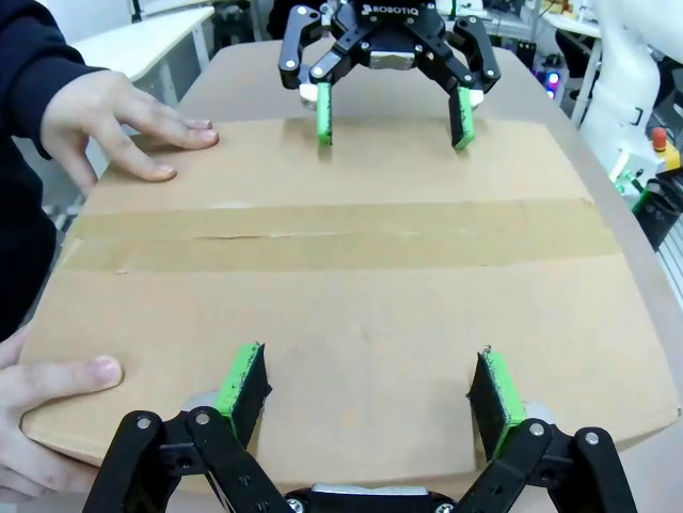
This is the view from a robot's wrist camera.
Could you estimate how far the spot at pixel x=348, y=359 is from the camera, in millimetres? Roughly is fine.

159 mm

From the camera, how far is the spot at pixel x=73, y=114, in millimetres? Roughly is fine.

217 mm

Using depth, how far is the spot at pixel x=448, y=264 from the tape strip seen at x=342, y=235, in millimetres? Roughly is fine.

58 mm

If you measured from the camera, how much farther would the tape strip seen at x=342, y=235 be than the spot at pixel x=195, y=410, in millimetres? Roughly is fine.

104 mm

How far does the camera sit from the spot at pixel x=633, y=404, in millimetres? Roughly is fine.

133 mm

Is it the case that the spot at pixel x=448, y=264 lies farther from the camera than the spot at pixel x=575, y=438?

yes

Give the depth of the spot at pixel x=336, y=319 relative to the camera. Measure in millimetres. Roughly is fine.

172 mm

